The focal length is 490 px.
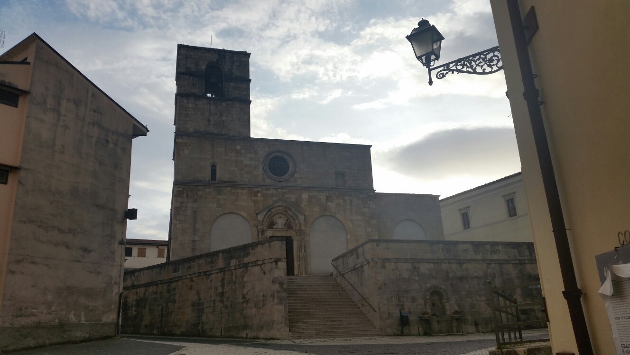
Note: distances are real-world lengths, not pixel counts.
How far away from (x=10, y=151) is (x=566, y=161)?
13654 millimetres

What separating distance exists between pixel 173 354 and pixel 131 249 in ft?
134

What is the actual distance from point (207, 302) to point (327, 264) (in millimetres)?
8670

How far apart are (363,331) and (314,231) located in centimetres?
997

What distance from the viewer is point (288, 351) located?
11.9 metres

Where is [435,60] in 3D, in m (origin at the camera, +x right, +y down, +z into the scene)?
(1.81, -1.76, 7.43)

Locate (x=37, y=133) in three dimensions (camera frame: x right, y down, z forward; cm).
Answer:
(-795, -126, 1415)

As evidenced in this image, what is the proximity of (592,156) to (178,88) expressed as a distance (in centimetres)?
2547

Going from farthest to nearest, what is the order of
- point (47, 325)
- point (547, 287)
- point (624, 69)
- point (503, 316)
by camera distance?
1. point (503, 316)
2. point (47, 325)
3. point (547, 287)
4. point (624, 69)

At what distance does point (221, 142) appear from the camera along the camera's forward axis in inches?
1049

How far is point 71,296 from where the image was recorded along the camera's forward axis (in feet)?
46.3

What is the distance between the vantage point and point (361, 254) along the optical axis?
62.4 feet

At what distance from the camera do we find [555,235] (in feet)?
16.9

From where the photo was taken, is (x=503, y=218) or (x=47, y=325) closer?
(x=47, y=325)

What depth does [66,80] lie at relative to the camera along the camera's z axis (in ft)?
50.6

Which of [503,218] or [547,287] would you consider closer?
[547,287]

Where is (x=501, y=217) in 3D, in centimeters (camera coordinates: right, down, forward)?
(1171, 250, 3103)

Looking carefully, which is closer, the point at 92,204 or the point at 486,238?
the point at 92,204

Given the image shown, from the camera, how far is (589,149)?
16.1ft

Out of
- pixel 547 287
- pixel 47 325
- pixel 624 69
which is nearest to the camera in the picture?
pixel 624 69

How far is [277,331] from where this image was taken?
53.6 feet

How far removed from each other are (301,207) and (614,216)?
22413mm

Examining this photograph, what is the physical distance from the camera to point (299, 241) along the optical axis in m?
25.9
